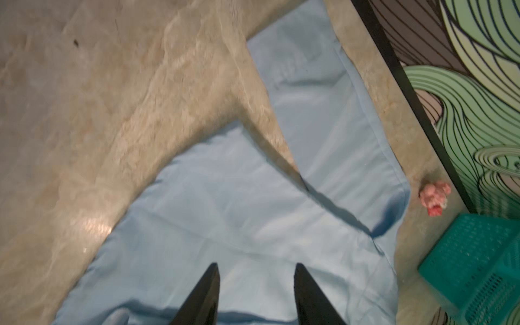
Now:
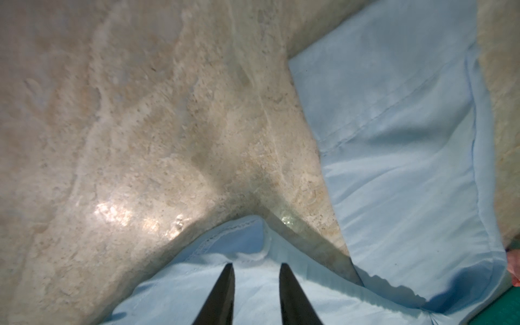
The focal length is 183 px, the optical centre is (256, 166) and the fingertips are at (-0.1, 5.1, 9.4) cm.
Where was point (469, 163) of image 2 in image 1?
[359, 110]
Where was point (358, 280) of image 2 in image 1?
[308, 190]
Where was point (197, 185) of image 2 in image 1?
[204, 104]
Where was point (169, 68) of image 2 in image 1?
[194, 42]
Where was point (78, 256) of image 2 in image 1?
[140, 140]
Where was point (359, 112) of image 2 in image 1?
[283, 68]
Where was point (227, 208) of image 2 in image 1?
[220, 122]
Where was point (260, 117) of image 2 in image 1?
[235, 70]
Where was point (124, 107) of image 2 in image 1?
[173, 58]
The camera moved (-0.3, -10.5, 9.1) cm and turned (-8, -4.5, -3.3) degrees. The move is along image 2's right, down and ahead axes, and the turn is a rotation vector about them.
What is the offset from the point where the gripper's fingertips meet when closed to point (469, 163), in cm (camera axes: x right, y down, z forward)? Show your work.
Match in image 1: (359, 110)
Lens distortion: small, but non-square pixels can throw off triangulation
Depth by eye ≈ 16.2 cm
Right of the camera = (x − centre x) × depth ÷ focal length = (469 − 256) × 16.2 ÷ 183 = 18.9 cm
Down from the camera = (y − centre y) × depth ÷ focal length = (163 − 166) × 16.2 ÷ 183 = -0.3 cm
Offset = (right, down, depth) − fingertips = (18.9, -0.3, 16.2) − (-0.1, 5.1, 9.4) = (19.0, -5.4, 6.8) cm
Would the fingertips close on that exact spot? no
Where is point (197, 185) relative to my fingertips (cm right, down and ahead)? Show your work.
Match in image 1: (204, 104)
Lens distortion: small, but non-square pixels can throw off triangulation
Depth by eye ≈ 10.4 cm
Right of the camera = (x − centre x) × depth ÷ focal length = (197 − 256) × 10.4 ÷ 183 = -3.4 cm
Down from the camera = (y − centre y) × depth ÷ focal length = (185 − 166) × 10.4 ÷ 183 = 1.1 cm
Offset = (right, down, depth) − fingertips = (-3.4, 1.1, 10.4) − (-0.1, 5.1, 9.4) = (-3.3, -4.0, 1.0) cm
Would the fingertips close on that exact spot? no
